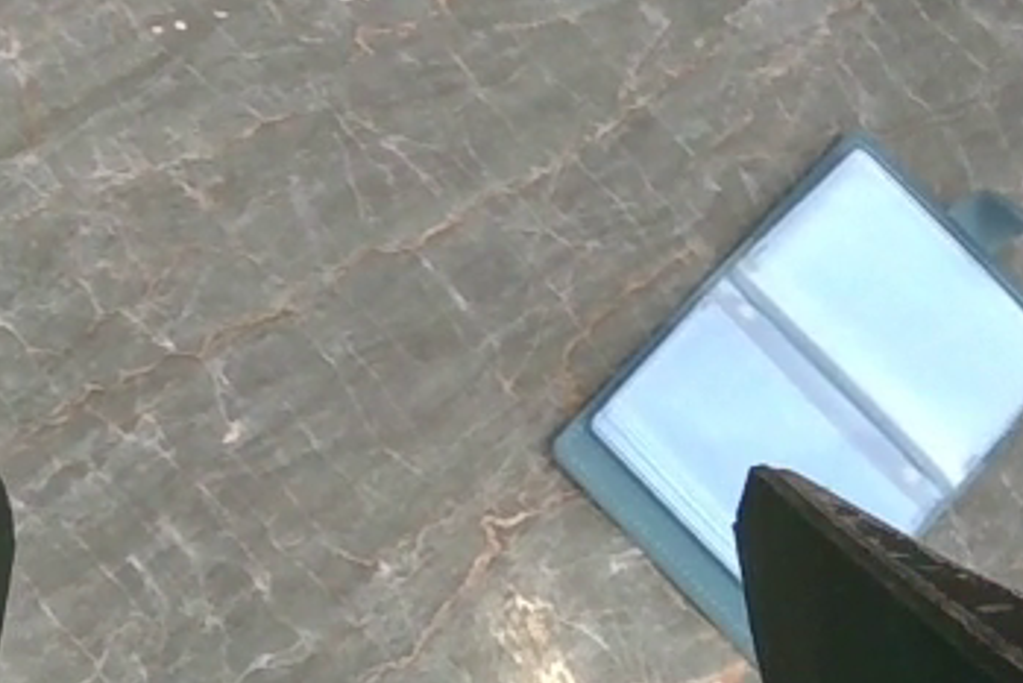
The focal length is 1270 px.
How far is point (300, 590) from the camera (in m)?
0.361
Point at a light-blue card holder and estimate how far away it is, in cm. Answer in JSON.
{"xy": [857, 359], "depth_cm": 39.8}
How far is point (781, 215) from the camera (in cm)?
41.2
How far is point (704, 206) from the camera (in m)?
0.415
